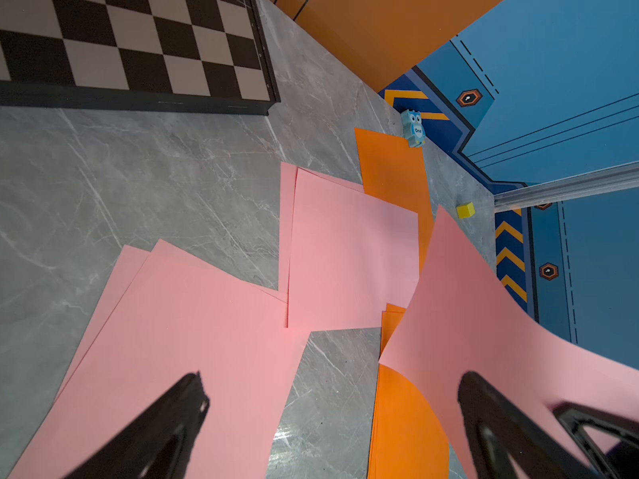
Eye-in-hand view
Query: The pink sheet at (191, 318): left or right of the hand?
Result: left
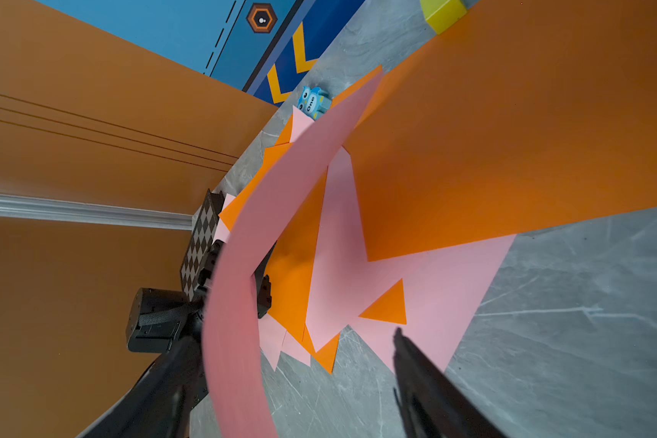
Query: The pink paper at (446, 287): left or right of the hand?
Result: right
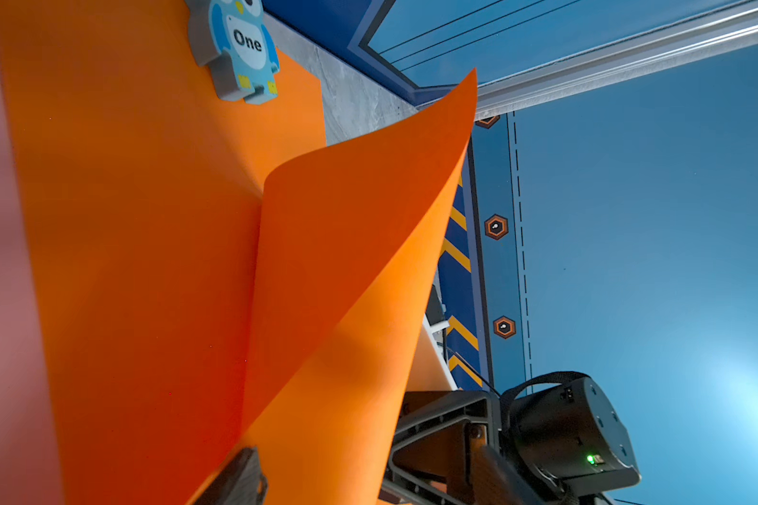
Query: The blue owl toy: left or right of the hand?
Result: left
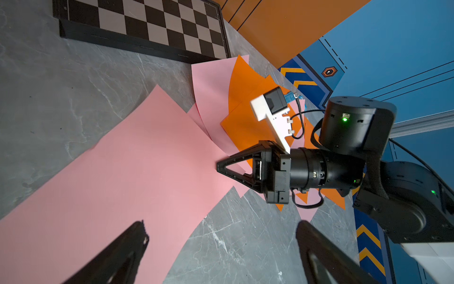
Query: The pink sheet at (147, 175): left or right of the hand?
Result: left
